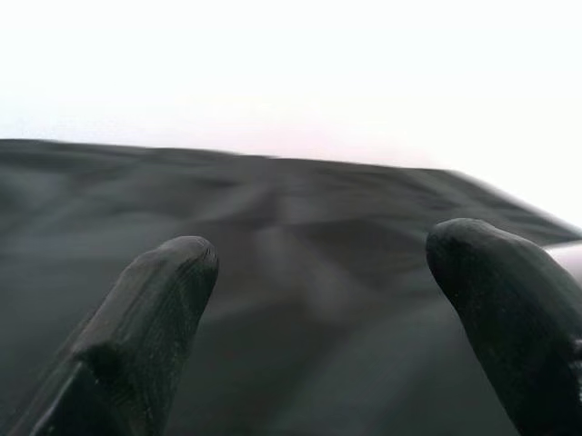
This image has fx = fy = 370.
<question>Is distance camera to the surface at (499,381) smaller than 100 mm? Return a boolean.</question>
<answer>True</answer>
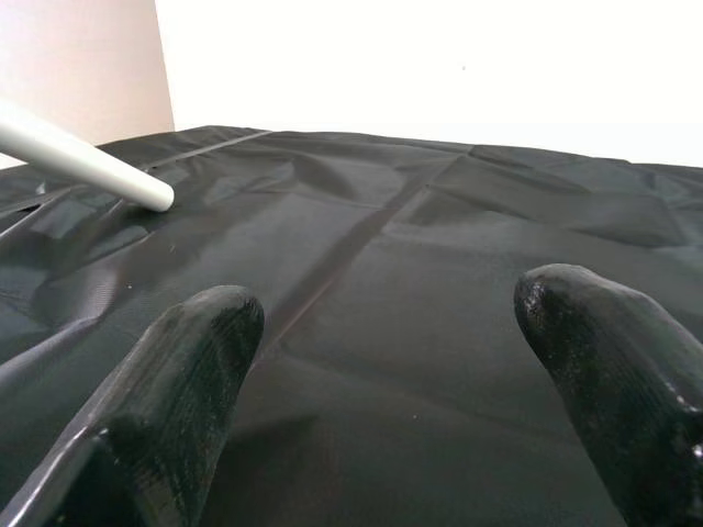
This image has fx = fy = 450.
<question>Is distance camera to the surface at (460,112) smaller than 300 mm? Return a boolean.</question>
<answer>False</answer>
